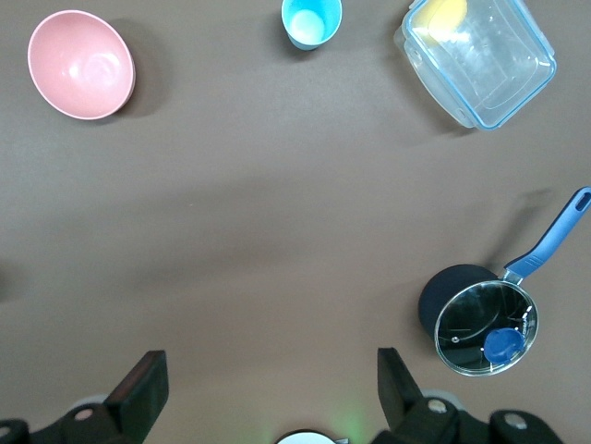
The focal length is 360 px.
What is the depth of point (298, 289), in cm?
62.6
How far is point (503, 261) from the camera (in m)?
0.632
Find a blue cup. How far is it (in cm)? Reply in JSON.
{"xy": [310, 20], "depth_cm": 51.7}
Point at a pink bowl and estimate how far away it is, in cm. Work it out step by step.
Location: (80, 62)
Opposite edges: (46, 99), (115, 30)
Span in the image = √((115 - 46)² + (99 - 30)²) = 98 px
True span ≈ 13.4 cm
Depth = focal length · true span / span in the image = 360 · 13.4 / 98 = 49.2 cm
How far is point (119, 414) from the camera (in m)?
0.112
